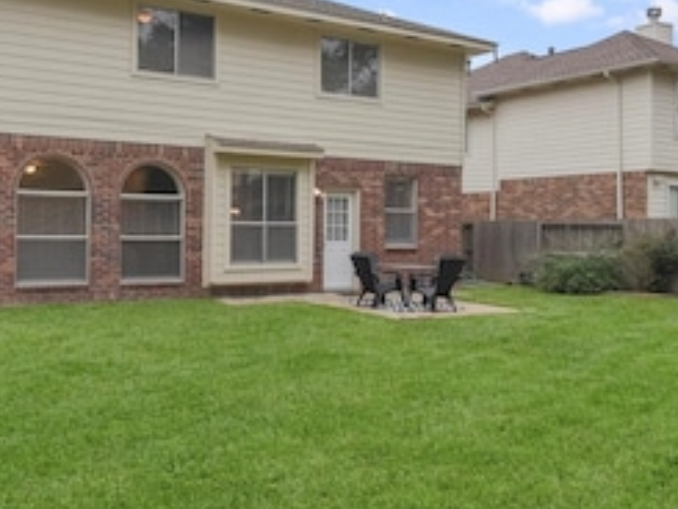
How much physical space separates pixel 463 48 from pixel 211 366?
1117cm

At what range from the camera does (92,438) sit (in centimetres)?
523

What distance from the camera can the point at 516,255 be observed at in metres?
18.7

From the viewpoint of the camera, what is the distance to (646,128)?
66.1 feet

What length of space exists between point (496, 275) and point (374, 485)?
15.1 metres

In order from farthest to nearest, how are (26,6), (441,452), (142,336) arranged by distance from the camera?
1. (26,6)
2. (142,336)
3. (441,452)

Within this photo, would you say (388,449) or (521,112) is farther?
(521,112)

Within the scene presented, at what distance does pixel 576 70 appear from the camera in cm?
2121

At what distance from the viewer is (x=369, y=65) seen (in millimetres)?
15787

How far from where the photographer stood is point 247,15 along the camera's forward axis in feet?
46.0

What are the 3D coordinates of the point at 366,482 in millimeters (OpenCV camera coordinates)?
(144, 1294, 4517)

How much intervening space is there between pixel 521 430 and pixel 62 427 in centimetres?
322

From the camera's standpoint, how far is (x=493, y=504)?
423 cm

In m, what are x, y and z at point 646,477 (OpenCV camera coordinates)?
(1.76, 1.28, 4.70)

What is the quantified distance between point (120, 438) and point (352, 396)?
2011mm

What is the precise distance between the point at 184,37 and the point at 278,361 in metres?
7.79

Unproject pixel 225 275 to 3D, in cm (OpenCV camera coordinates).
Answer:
(-205, 36, 1384)

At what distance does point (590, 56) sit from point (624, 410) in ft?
58.7

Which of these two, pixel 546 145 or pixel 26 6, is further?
pixel 546 145

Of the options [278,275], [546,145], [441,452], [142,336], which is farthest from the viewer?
[546,145]

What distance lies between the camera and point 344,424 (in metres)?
5.69

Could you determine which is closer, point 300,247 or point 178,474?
point 178,474

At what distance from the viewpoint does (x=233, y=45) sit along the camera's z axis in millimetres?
14006
